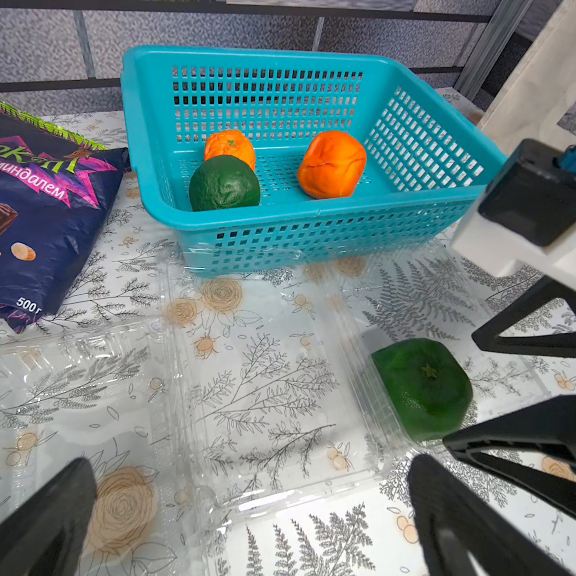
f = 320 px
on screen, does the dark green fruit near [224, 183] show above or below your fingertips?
Above

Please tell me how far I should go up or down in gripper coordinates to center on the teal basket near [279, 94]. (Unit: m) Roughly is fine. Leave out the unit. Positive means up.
0.11

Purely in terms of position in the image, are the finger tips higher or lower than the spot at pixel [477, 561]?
Higher

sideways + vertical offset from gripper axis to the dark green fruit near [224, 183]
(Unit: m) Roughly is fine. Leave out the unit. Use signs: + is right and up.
[-0.02, 0.03]

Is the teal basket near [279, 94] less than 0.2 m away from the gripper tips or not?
No

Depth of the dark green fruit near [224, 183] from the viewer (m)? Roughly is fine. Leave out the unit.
0.29

